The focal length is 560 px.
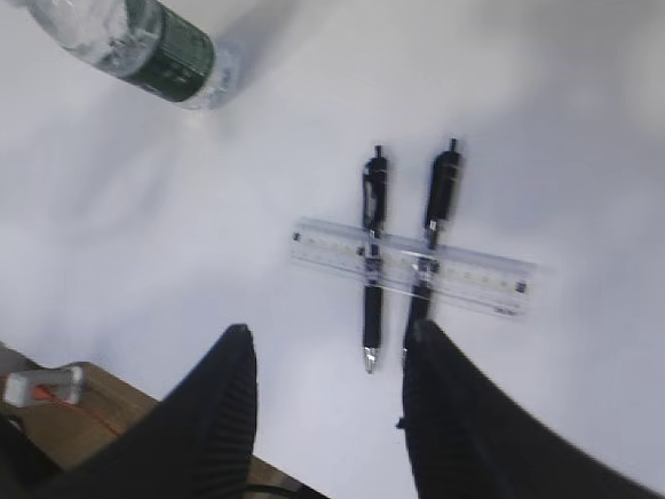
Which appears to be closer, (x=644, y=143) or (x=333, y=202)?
(x=644, y=143)

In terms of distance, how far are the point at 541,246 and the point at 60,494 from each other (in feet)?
0.968

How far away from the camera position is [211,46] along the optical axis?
1.345 feet

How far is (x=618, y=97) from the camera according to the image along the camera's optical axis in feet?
1.010

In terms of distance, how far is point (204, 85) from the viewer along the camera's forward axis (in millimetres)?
414

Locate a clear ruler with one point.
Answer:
(476,278)

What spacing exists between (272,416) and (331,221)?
139mm

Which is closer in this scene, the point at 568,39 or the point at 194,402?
the point at 194,402

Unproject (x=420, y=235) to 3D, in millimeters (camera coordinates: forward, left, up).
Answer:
(353, -55, 9)

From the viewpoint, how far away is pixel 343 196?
0.382 meters

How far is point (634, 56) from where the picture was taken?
30.6 centimetres

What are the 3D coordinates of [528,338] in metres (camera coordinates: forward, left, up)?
(0.317, -0.109, -0.049)

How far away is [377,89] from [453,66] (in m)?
0.054

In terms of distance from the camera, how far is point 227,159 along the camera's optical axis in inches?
17.13

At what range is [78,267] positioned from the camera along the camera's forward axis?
50.7cm

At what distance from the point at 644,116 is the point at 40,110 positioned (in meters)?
0.532

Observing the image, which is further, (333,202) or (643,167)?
(333,202)

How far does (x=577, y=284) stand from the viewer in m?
0.308
